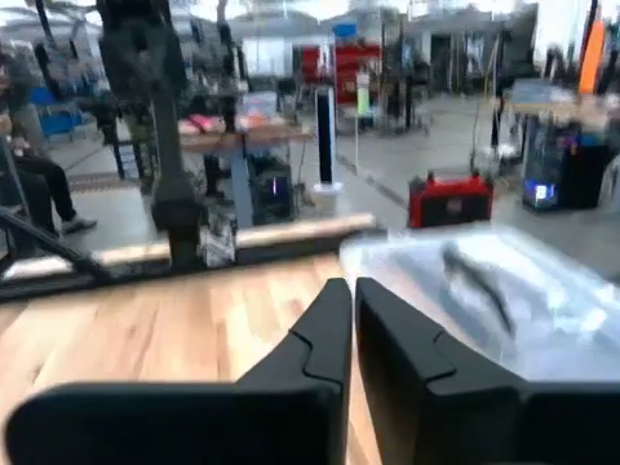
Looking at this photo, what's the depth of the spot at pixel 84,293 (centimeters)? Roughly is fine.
72 centimeters
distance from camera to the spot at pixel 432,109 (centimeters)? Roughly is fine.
522 centimeters
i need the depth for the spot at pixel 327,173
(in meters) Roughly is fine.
3.68 meters
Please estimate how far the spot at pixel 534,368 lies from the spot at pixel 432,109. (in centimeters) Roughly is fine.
540 centimeters
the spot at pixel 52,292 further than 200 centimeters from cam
Nope
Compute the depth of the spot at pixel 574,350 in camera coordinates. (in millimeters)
268 millimeters
